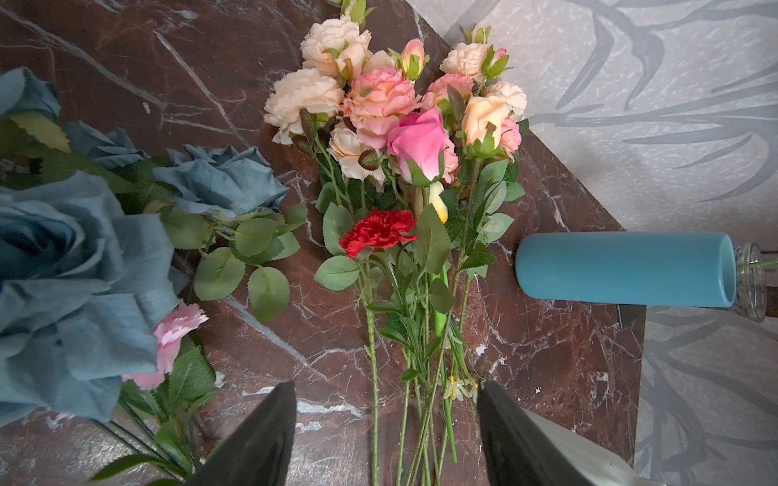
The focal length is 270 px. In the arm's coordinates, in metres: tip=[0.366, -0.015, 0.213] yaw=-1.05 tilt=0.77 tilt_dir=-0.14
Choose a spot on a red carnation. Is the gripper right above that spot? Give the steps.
Red carnation: pixel (379, 230)
Spot straight below the gripper: (282, 317)
Offset right in the picture ≈ 0.060 m
Offset up in the picture ≈ 0.075 m
Picture right, in the arm's axes = (cos(yaw), sin(yaw)) = (cos(-1.05), sin(-1.05)) = (0.498, -0.867)
Picture up, in the arm's axes = (-sin(yaw), cos(yaw)) = (0.867, 0.498)
Move = offset right × picture right + offset up × picture up = 0.060 × (0.498, -0.867) + 0.075 × (0.867, 0.498) = (0.095, -0.015) m
New position = tip + move = (0.366, -0.015) + (0.095, -0.015) = (0.461, -0.030) m
Length of the move = √(0.095² + (-0.015)²) = 0.096 m
Lined up (within 0.02 m)? 0.096 ≥ 0.02, so no
